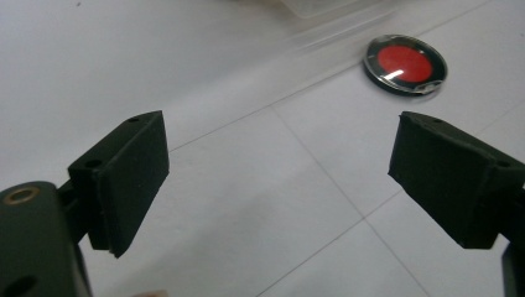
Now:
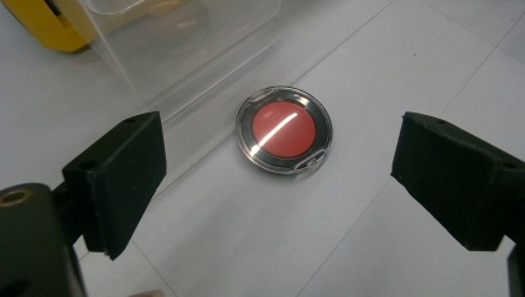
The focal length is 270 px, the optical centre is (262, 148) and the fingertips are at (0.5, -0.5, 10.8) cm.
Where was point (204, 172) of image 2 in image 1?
[336, 83]
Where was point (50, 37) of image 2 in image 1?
out of view
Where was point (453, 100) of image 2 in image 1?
out of view
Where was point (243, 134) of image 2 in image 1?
[370, 62]
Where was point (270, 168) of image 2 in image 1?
[393, 86]
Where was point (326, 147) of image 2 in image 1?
[442, 79]
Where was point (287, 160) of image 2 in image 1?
[408, 82]
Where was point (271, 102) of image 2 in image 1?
[394, 44]
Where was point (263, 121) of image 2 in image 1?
[387, 56]
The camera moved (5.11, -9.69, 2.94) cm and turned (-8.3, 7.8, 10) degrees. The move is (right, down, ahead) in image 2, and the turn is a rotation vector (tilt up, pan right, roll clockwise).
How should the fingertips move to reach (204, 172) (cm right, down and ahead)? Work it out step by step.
Same point in image 1: (336, 83)
Lens distortion: small
Without the rotation = (336, 83) rotated by (8.3, -7.8, -10) degrees = (284, 33)
Shift in y = 33 - 172 = -139 px
Pixels from centre = 33 - 148 = -115 px
Depth = (focal length × move down - pixels from centre × move ahead) / shift = (270 × (-9.69) - (-115) × 2.94) / (-139) = (-2616.3 - (-338.1)) / (-139) = -2278.2 / (-139) = 16.4 cm
Right of the camera = (x - centre x) × depth / focal length = (204 - 262) × 16.4 / 270 = -3.5 cm
Down from the camera = (y - centre y) × depth / focal length = (172 - 148) × 16.4 / 270 = 1.5 cm
From the fingertips = (right, down, depth) - fingertips = (-3.5, 1.5, 16.4) - (0.5, -0.5, 10.8) = (-4.0, 2.0, 5.6) cm
Would the fingertips close on that exact spot? no
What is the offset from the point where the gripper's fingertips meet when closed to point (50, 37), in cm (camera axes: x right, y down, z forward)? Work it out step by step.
Same point in image 1: out of view, so can't triangulate
Depth ≈ 16.6 cm
Right of the camera ≈ -13.2 cm
Down from the camera ≈ -6.9 cm
From the fingertips = (right, down, depth) - fingertips = (-13.2, -6.9, 16.6) - (0.5, -0.5, 10.8) = (-13.7, -6.4, 5.8) cm
Would the fingertips close on that exact spot? no
